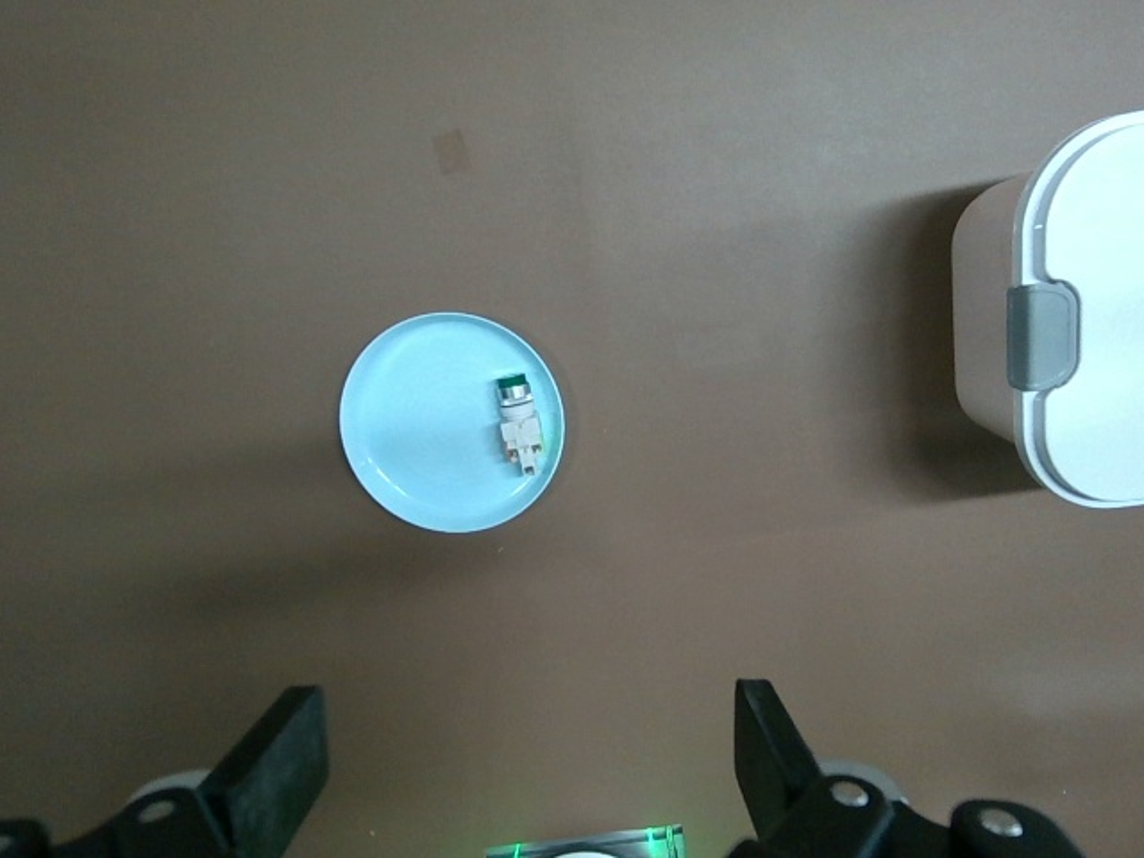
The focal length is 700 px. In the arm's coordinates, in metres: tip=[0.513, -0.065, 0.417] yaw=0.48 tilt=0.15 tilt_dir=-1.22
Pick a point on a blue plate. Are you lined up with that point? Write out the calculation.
Blue plate: pixel (403, 449)
Where the gripper would land: (575, 391)
Offset right in the picture ≈ -0.146 m
Offset up in the picture ≈ -0.047 m
Picture right, in the arm's axes = (cos(yaw), sin(yaw)) = (cos(0.48), sin(0.48)) = (0.887, 0.462)
Picture up, in the arm's axes = (-sin(yaw), cos(yaw)) = (-0.462, 0.887)
Move = offset right × picture right + offset up × picture up = -0.146 × (0.887, 0.462) + (-0.047) × (-0.462, 0.887) = (-0.108, -0.109) m
New position = tip + move = (0.513, -0.065) + (-0.108, -0.109) = (0.405, -0.174) m
Distance to move = √((-0.108)² + (-0.109)²) = 0.153 m
Lined up (within 0.02 m)? 0.153 ≥ 0.02, so no
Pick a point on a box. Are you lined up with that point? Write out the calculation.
Box: pixel (1080, 342)
Where the gripper would land: (575, 391)
Offset right in the picture ≈ 0.309 m
Offset up in the picture ≈ 0.052 m
Picture right, in the arm's axes = (cos(yaw), sin(yaw)) = (cos(0.48), sin(0.48)) = (0.887, 0.462)
Picture up, in the arm's axes = (-sin(yaw), cos(yaw)) = (-0.462, 0.887)
Move = offset right × picture right + offset up × picture up = 0.309 × (0.887, 0.462) + 0.052 × (-0.462, 0.887) = (0.250, 0.189) m
New position = tip + move = (0.513, -0.065) + (0.250, 0.189) = (0.763, 0.124) m
Distance to move = √(0.250² + 0.189²) = 0.313 m
Lined up (within 0.02 m)? 0.313 ≥ 0.02, so no
